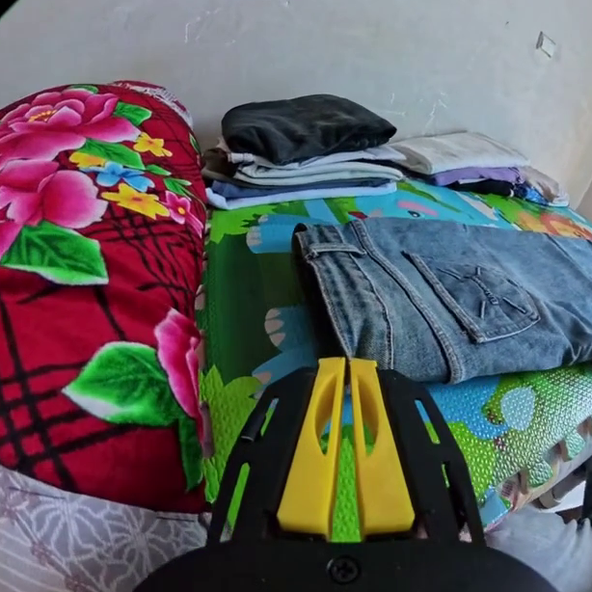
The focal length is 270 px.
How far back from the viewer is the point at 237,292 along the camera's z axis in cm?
37.3

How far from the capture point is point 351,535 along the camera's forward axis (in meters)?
0.161

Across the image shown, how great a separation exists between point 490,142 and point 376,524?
4.418ft

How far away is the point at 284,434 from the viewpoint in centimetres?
7.9

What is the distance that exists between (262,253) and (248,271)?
5.5 cm

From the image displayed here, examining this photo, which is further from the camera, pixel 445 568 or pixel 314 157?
pixel 314 157

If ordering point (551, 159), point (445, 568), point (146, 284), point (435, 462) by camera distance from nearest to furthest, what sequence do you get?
point (445, 568) < point (435, 462) < point (146, 284) < point (551, 159)

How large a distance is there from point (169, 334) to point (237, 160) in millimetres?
443

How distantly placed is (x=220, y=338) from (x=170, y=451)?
175mm

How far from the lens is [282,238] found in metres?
0.487

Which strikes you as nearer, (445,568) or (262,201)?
(445,568)

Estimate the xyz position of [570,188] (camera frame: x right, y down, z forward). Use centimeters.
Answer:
(188.9, -94.8, 126.8)

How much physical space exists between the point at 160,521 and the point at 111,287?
15.5 cm

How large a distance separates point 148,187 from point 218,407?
316 millimetres

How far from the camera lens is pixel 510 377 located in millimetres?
273

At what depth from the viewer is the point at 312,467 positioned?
0.219 ft

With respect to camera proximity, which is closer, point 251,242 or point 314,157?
point 251,242

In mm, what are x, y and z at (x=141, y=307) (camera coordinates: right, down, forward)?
(-116, 3, 191)

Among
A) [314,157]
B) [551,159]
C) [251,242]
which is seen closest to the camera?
[251,242]

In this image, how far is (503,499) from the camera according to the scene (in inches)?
6.58

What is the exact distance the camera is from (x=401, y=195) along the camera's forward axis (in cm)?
68.7

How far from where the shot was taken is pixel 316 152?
54.3 centimetres

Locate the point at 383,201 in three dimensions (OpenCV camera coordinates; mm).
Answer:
(204, -239, 641)
